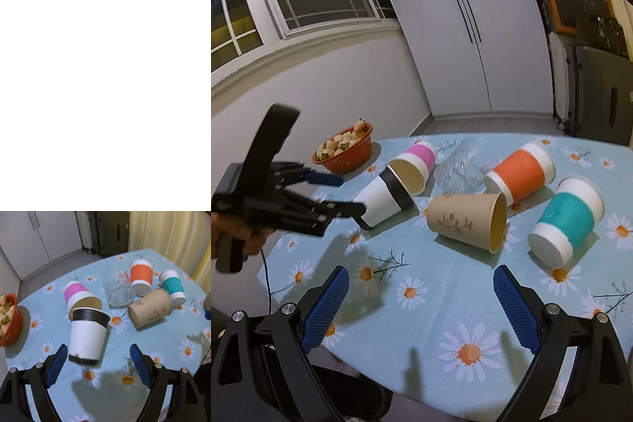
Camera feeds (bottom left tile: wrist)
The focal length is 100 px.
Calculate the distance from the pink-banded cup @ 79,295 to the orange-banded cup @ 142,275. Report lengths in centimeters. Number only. 16.1
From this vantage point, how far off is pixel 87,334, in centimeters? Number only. 15.4
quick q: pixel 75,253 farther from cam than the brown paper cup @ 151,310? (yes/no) yes
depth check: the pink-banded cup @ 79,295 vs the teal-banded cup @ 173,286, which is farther teal-banded cup
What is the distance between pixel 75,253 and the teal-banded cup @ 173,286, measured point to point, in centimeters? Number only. 148.9
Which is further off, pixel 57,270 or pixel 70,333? pixel 57,270
